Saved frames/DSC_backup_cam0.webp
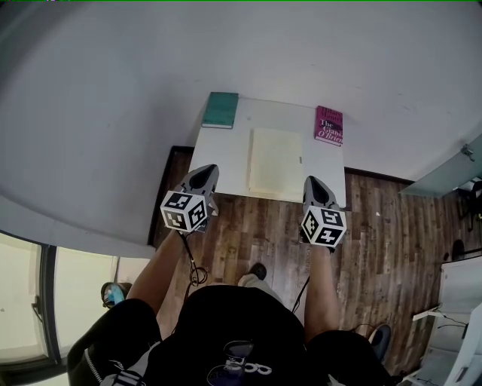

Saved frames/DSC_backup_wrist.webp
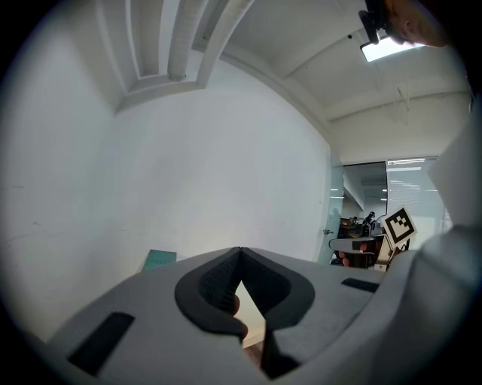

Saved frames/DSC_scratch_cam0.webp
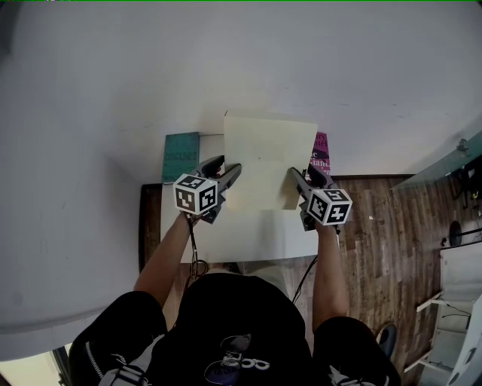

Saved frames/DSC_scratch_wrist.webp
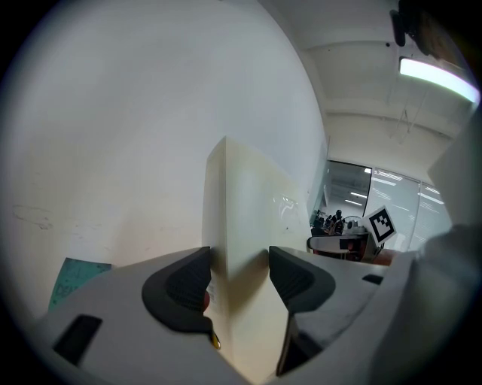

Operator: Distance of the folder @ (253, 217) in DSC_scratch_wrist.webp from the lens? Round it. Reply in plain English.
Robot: The camera is separated from the folder @ (253, 217) in DSC_scratch_wrist.webp by 0.11 m.
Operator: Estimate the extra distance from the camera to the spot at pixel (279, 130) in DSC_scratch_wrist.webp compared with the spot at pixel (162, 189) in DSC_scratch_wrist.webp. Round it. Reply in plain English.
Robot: Measured from the camera, the spot at pixel (279, 130) in DSC_scratch_wrist.webp sits behind the spot at pixel (162, 189) in DSC_scratch_wrist.webp by 0.32 m.
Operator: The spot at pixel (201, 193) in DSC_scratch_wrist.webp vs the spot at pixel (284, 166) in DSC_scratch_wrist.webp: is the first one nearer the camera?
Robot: Yep
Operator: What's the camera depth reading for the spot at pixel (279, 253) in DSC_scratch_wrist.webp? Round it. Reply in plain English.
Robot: Measured from the camera, the spot at pixel (279, 253) in DSC_scratch_wrist.webp is 0.08 m away.
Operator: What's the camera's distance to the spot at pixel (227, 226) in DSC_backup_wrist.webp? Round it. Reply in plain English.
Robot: The picture puts the spot at pixel (227, 226) in DSC_backup_wrist.webp at a depth of 0.81 m.
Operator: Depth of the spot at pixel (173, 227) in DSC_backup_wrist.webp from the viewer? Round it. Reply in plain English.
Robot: The distance from the camera to the spot at pixel (173, 227) in DSC_backup_wrist.webp is 0.64 m.
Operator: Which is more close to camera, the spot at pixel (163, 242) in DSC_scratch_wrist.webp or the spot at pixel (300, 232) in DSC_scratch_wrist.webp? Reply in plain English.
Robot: In the depth comparison of the spot at pixel (163, 242) in DSC_scratch_wrist.webp and the spot at pixel (300, 232) in DSC_scratch_wrist.webp, the closer one is the spot at pixel (300, 232) in DSC_scratch_wrist.webp.
